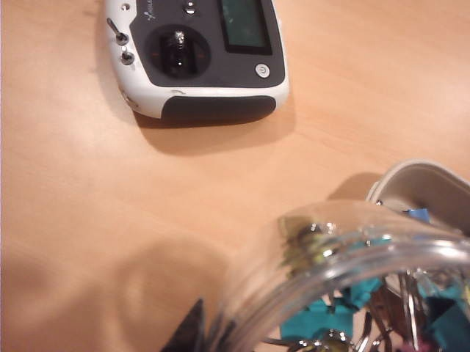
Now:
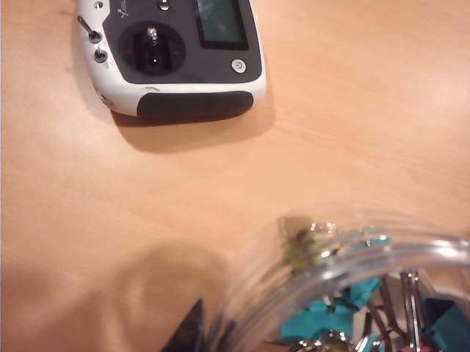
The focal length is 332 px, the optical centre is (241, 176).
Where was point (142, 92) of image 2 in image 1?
[168, 95]
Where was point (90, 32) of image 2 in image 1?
[118, 34]
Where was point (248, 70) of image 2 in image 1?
[272, 75]
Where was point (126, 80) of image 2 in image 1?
[152, 82]
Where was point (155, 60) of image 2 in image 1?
[180, 63]
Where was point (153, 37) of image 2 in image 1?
[180, 41]
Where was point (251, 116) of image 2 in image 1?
[273, 121]
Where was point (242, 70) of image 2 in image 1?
[266, 75]
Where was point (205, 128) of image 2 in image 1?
[226, 132]
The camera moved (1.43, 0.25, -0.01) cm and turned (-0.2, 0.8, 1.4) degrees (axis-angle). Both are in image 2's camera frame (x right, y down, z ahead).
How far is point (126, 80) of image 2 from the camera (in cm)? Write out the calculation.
Match in image 1: (152, 82)
Lens distortion: small
With the camera's turn undone = (152, 82) rotated by (0.2, -0.8, -1.4) degrees = (145, 83)
Disparity in x = 145 - 126 = 19 px
Pixels from centre = 145 - 241 = -96 px
Depth = (focal length × move right - pixels from centre × move ahead) / disparity = (332 × 1.43 - (-96) × (-0.01)) / 19 = (474.76 - 0.96) / 19 = 473.8 / 19 = 24.9 cm
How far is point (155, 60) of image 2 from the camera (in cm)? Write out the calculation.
Match in image 1: (180, 63)
Lens distortion: small
With the camera's turn undone = (180, 63) rotated by (0.2, -0.8, -1.4) degrees = (172, 63)
Disparity in x = 172 - 155 = 17 px
Pixels from centre = 172 - 241 = -69 px
Depth = (focal length × move right - pixels from centre × move ahead) / disparity = (332 × 1.43 - (-69) × (-0.01)) / 17 = (474.76 - 0.69) / 17 = 474.07 / 17 = 27.9 cm
